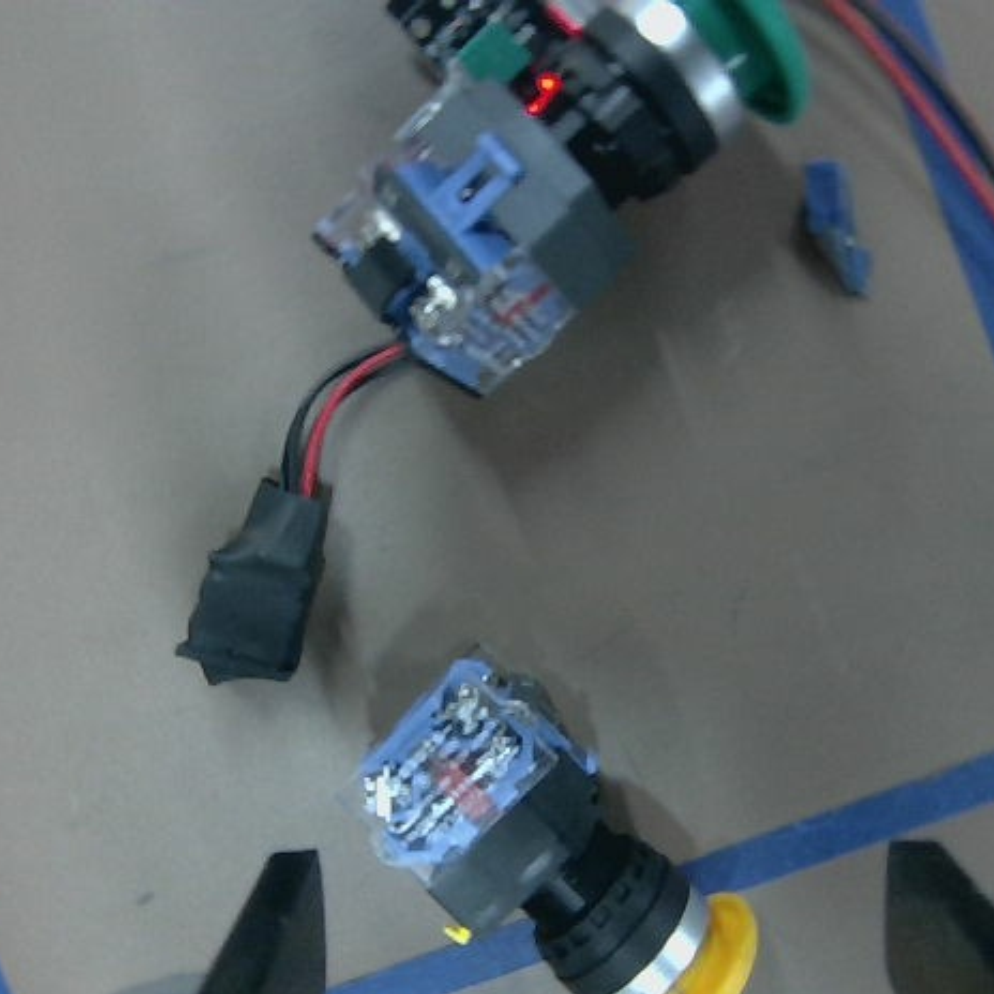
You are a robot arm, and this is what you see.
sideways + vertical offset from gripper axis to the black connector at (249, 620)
It's 0.062m to the left and 0.036m up in the gripper's frame.

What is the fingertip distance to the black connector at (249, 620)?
The gap is 0.076m.

